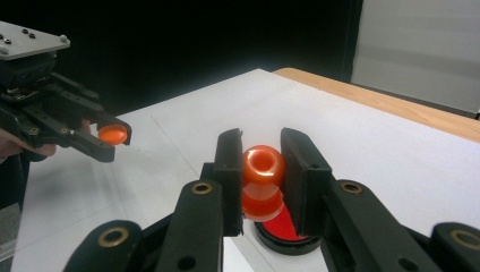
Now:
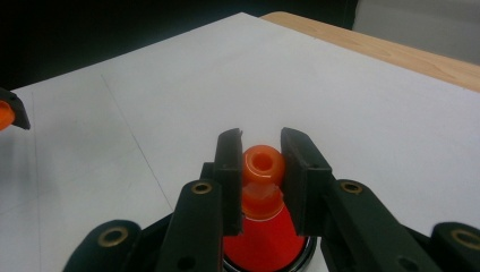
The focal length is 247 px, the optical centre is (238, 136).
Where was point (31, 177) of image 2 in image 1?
[112, 188]
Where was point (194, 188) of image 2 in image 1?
on the gripper
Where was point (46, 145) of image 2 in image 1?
[118, 166]
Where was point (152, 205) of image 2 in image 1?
hidden
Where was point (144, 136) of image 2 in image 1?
[194, 160]
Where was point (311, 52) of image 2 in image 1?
[317, 100]
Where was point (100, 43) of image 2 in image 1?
[145, 91]
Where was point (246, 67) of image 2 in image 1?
[266, 111]
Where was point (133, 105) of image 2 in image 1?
[181, 139]
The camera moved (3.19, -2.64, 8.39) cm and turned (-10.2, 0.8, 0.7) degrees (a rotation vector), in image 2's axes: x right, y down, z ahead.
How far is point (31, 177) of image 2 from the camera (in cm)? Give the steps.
In image 1: (112, 188)
Lens distortion: small
Without the rotation = (112, 188) rotated by (10.2, -0.8, -0.7) degrees = (111, 145)
Parallax in x = 111 − 31 = 80 px
Pixels from centre = 111 − 238 = -127 px
Depth = (focal length × move right − pixels from centre × move ahead) ÷ parallax = (247 × 3.19 − (-127) × 8.39) ÷ 80 = (787.93 − (-1065.53)) ÷ 80 = 1853.46 ÷ 80 = 23.2 cm
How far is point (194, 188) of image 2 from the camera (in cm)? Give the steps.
In image 1: it moves with the camera, so can't triangulate
Estimated depth ≈ 7.1 cm
